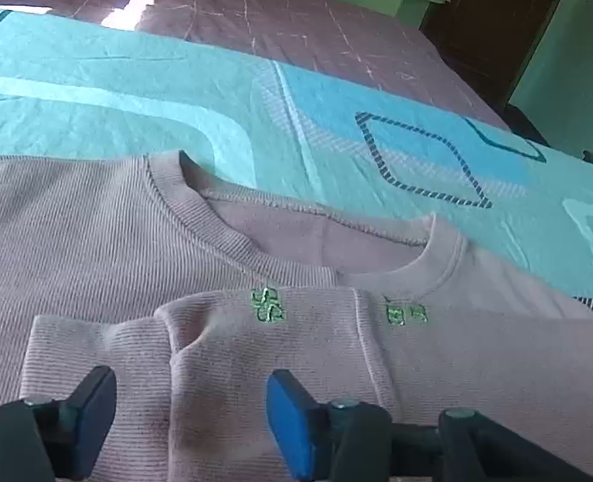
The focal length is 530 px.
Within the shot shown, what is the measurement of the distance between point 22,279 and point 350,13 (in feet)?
5.633

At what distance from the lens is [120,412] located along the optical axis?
0.555 ft

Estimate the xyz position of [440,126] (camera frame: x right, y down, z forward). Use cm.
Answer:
(14.3, -11.0, 49.6)

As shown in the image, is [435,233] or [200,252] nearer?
[200,252]

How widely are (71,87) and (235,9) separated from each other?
1.107 metres

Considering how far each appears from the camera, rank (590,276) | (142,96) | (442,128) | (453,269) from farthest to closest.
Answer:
(442,128) > (590,276) > (142,96) > (453,269)

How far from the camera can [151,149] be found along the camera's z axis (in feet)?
0.999

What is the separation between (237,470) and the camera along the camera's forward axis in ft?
0.549

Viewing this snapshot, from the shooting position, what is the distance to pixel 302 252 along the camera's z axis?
274 mm

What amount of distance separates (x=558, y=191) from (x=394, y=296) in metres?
0.320

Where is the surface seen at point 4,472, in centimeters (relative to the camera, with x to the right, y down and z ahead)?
(-4.3, 3.6, 6.6)

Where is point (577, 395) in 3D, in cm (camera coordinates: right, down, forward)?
(17.2, 8.8, 27.4)

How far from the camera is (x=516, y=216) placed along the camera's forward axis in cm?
41.2

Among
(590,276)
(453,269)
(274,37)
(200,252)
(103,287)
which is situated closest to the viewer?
(103,287)

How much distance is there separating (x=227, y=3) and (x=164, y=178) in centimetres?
122.2

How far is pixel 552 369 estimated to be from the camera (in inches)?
11.12

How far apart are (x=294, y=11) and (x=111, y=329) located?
1.499 m

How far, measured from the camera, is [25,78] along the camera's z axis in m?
0.315

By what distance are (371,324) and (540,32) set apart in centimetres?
350.1

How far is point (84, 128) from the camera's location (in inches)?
11.65

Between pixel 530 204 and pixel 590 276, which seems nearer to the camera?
pixel 590 276

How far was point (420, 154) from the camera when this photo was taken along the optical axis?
1.410 feet

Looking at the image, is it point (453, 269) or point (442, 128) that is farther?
point (442, 128)
